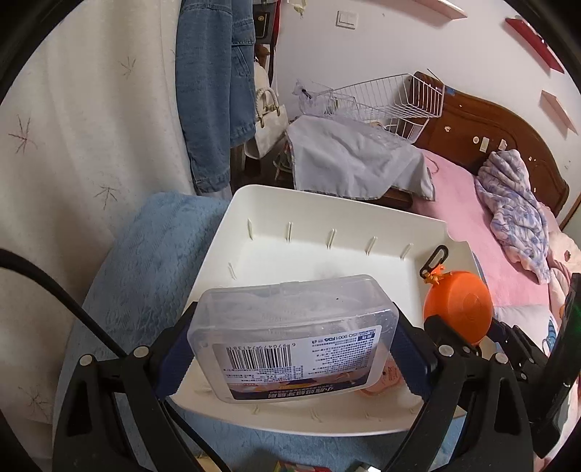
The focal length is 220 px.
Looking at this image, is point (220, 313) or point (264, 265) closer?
point (220, 313)

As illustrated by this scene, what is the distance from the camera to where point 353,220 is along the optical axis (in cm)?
27.8

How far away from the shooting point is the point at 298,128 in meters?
0.71

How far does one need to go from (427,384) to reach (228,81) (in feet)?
2.00

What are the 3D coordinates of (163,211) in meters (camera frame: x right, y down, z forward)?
(-0.221, -0.053, 0.339)

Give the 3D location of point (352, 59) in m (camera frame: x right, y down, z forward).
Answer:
(0.276, -0.825, 0.724)

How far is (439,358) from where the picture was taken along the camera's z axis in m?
0.06

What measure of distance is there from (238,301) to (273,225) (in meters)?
0.21

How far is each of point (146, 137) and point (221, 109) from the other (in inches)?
9.00

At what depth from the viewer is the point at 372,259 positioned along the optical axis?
1.022 ft

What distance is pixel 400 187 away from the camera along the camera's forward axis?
2.396 ft

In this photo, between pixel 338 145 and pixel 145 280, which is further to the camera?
pixel 338 145

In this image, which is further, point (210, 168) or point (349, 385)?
point (210, 168)

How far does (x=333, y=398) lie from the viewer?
0.625ft

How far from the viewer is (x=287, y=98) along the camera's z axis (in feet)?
2.46

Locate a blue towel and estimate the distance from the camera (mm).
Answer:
(152, 254), 283 mm

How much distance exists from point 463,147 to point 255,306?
4.078 ft

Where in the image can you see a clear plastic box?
(290, 333)

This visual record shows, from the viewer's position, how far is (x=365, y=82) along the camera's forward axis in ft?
2.62

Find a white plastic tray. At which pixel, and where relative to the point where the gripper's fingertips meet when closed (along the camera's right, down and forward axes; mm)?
(327, 214), offset (45, -69, 147)
